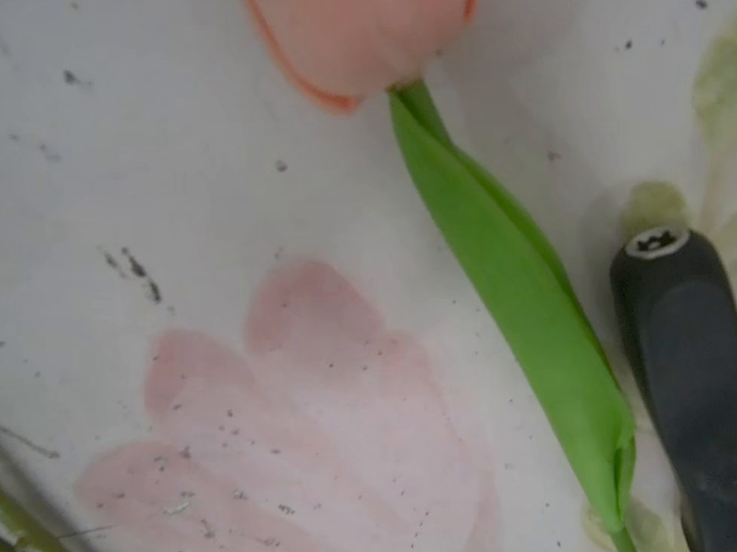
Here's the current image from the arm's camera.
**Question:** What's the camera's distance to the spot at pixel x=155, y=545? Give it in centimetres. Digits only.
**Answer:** 16.3

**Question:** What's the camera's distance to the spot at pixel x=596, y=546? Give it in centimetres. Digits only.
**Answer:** 13.5

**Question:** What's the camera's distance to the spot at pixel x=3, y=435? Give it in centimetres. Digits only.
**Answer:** 15.7

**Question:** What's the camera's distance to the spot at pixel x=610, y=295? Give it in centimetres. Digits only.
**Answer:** 10.8

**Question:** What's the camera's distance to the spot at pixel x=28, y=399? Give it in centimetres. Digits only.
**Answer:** 15.1

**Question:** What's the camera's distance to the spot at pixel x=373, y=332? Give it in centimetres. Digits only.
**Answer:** 12.5

